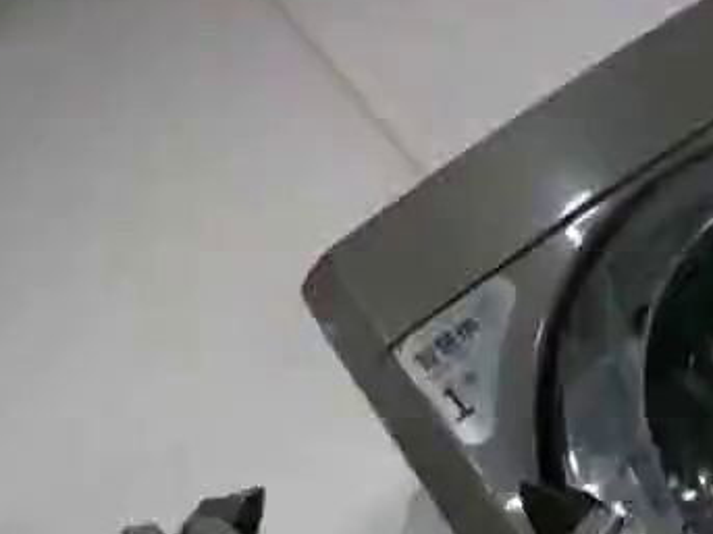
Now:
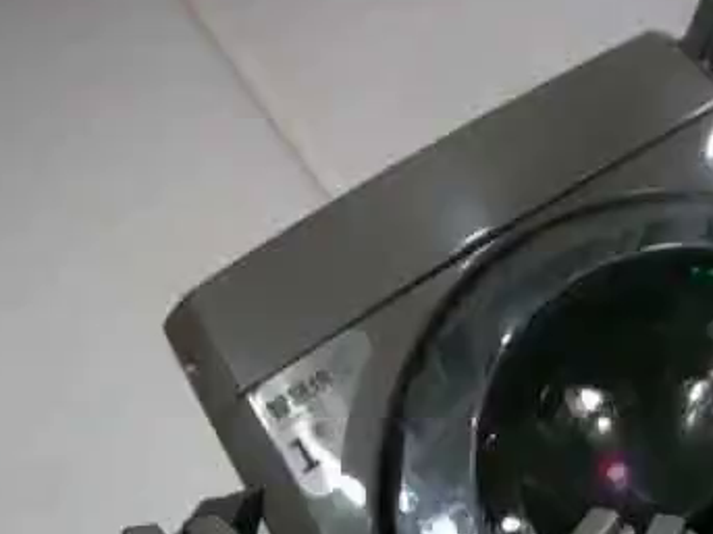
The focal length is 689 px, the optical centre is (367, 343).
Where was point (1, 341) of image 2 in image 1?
[121, 337]
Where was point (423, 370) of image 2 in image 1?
[573, 313]
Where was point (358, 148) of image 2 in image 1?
[454, 126]
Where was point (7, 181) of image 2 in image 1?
[118, 186]
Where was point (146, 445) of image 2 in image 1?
[263, 430]
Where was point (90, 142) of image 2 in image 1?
[192, 143]
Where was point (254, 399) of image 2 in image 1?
[400, 352]
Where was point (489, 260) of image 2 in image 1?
[636, 197]
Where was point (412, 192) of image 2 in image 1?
[547, 136]
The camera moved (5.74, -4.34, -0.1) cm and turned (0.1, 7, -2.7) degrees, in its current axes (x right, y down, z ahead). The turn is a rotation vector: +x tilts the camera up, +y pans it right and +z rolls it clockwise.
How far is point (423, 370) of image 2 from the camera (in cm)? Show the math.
In image 1: (573, 313)
Lens distortion: small
Without the rotation = (573, 313) rotated by (-0.1, -7, 2.7) degrees = (485, 323)
Shift in x = 485 − 423 = 62 px
Pixels from centre = 485 − 367 = 118 px
Depth = (focal length × move right − pixels from centre × move ahead) ÷ shift = (689 × 5.74 − 118 × (-0.1)) ÷ 62 = (3954.86 − (-11.8)) ÷ 62 = 3966.66 ÷ 62 = 64.0 cm
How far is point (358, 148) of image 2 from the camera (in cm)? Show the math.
In image 1: (454, 126)
Lens distortion: small
Without the rotation = (454, 126) rotated by (-0.1, -7, 2.7) degrees = (379, 132)
Shift in x = 379 − 358 = 21 px
Pixels from centre = 379 − 367 = 12 px
Depth = (focal length × move right − pixels from centre × move ahead) ÷ shift = (689 × 5.74 − 12 × (-0.1)) ÷ 21 = (3954.86 − (-1.2)) ÷ 21 = 3956.06 ÷ 21 = 188.4 cm
